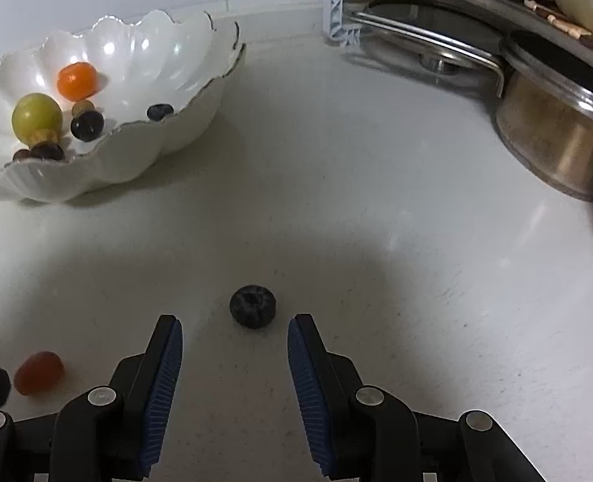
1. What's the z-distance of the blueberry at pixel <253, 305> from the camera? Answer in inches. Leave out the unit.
7.1
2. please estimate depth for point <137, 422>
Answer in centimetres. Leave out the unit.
7.1
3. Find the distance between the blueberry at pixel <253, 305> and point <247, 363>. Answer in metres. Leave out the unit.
0.029
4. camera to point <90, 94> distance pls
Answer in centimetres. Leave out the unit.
32.7
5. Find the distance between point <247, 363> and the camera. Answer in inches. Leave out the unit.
6.8
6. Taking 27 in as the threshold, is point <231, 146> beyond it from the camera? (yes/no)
no
